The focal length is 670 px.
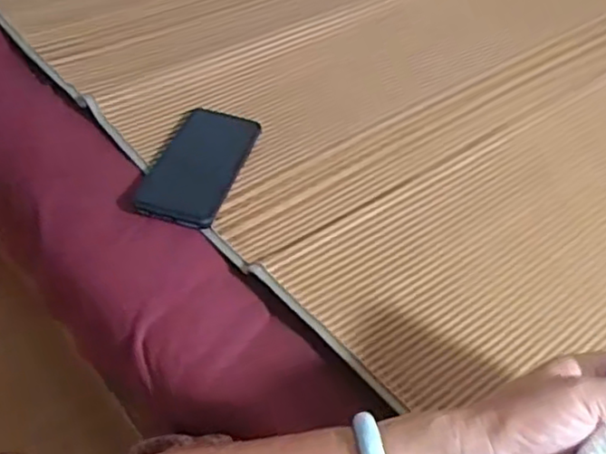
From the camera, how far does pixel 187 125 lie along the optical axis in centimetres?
71.8

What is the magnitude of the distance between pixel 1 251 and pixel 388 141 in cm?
72.8

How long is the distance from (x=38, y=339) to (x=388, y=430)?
86.3 centimetres

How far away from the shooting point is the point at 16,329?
1.09 metres

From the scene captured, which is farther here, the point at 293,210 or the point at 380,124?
the point at 380,124

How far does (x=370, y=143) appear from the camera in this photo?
719 millimetres

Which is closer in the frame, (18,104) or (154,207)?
(154,207)

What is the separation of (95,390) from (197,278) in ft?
1.99

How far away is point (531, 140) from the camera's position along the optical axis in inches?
29.66

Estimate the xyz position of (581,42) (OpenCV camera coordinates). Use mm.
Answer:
(382, -252, 906)

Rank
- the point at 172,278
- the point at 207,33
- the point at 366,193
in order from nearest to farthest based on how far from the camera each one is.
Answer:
the point at 172,278
the point at 366,193
the point at 207,33

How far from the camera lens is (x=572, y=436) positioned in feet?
1.10

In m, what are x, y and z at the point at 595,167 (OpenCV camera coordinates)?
(0.324, -0.066, 0.733)

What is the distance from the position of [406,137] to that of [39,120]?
0.41 m

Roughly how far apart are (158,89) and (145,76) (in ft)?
0.07

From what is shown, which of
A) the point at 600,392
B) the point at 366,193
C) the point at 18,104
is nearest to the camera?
the point at 600,392

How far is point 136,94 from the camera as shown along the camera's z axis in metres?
0.74

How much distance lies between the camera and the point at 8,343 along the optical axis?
1.09 m

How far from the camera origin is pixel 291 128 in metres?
0.74

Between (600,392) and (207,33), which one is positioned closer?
(600,392)

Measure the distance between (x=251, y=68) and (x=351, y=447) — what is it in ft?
1.79

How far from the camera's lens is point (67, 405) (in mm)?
1085

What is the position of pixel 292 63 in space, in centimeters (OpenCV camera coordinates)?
(-1.4, -20.5, 84.2)
